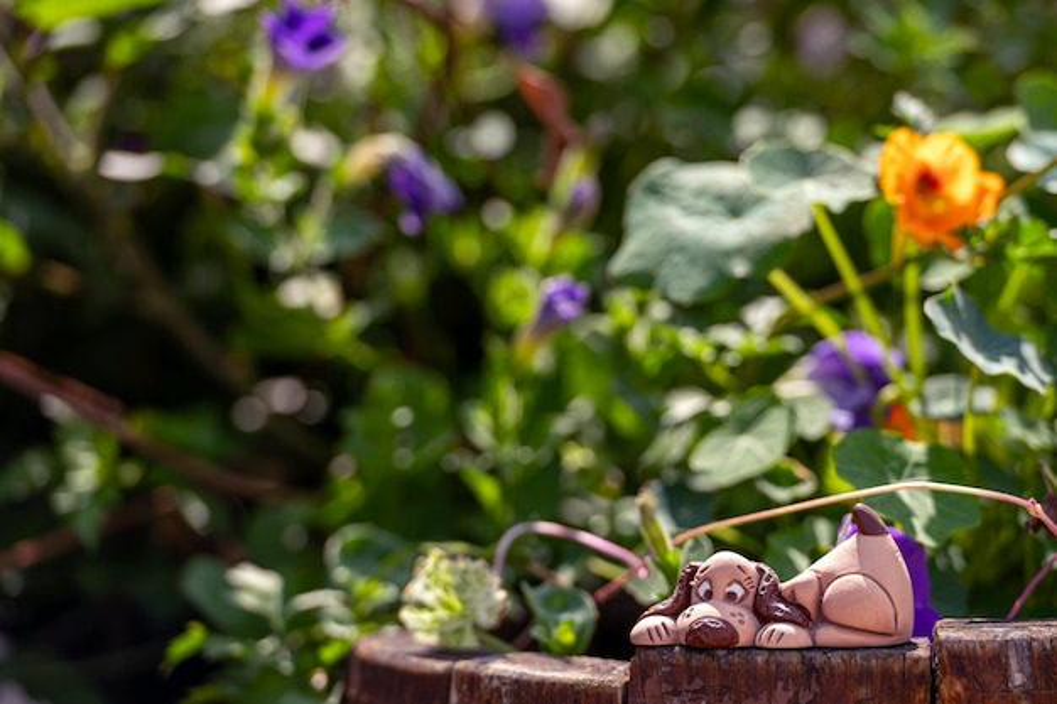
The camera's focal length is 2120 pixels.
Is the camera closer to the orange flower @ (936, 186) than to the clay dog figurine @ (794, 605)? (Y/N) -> N
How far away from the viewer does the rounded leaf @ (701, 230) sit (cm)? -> 80.6 centimetres
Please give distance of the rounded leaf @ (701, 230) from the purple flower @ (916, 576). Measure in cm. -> 16.9 centimetres
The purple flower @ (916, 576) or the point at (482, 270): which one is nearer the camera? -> the purple flower @ (916, 576)
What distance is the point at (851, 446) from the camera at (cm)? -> 73.1 centimetres
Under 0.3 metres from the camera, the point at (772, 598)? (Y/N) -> N
